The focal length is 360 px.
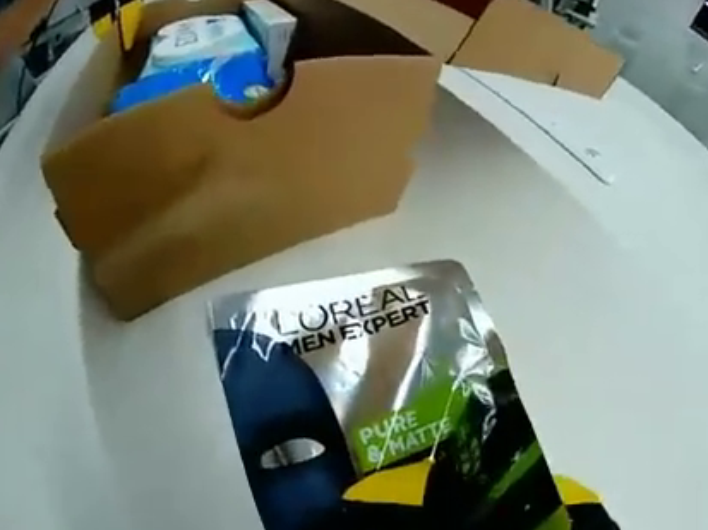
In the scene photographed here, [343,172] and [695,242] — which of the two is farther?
[695,242]

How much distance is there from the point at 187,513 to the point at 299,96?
15.4cm

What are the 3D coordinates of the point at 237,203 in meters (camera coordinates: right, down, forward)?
(-0.049, -0.025, 0.142)

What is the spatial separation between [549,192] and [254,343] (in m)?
0.222

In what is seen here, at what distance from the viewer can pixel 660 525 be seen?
3.61 inches

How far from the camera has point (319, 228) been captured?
0.184m

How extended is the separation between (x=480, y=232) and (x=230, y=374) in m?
0.153

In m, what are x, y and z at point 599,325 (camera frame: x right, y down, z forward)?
(0.135, 0.032, 0.166)

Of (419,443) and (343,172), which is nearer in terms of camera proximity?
(419,443)

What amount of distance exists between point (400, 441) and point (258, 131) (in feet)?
0.408

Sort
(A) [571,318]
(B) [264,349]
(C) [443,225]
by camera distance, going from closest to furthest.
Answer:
1. (B) [264,349]
2. (A) [571,318]
3. (C) [443,225]

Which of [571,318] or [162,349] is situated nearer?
[162,349]

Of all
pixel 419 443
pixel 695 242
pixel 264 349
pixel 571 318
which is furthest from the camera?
pixel 695 242

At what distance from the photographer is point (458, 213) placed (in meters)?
0.208

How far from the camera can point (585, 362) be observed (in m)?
0.151

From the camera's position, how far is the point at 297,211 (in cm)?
16.5

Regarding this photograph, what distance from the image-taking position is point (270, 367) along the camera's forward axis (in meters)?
0.140

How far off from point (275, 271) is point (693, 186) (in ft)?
1.716

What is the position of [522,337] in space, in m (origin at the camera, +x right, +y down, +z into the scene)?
(0.080, 0.035, 0.159)

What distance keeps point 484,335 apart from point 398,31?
0.506ft

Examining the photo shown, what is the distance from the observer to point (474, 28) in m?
0.118

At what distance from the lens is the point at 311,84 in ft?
0.387

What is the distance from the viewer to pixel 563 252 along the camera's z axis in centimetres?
19.8
